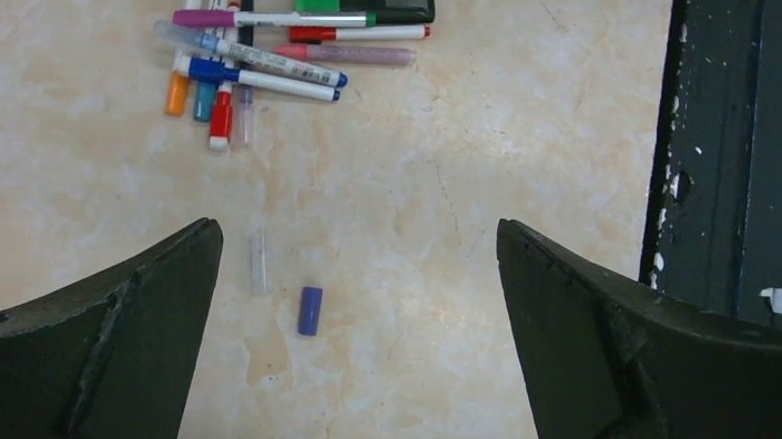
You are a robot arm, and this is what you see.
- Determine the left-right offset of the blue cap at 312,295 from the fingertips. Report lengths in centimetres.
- 2.9 centimeters left
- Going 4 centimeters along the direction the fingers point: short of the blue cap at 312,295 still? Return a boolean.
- true
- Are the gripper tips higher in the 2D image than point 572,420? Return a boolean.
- true
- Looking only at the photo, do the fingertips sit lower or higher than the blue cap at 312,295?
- higher
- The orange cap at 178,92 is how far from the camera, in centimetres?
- about 33.1 centimeters
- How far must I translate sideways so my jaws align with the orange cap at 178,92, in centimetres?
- 12.4 centimeters left
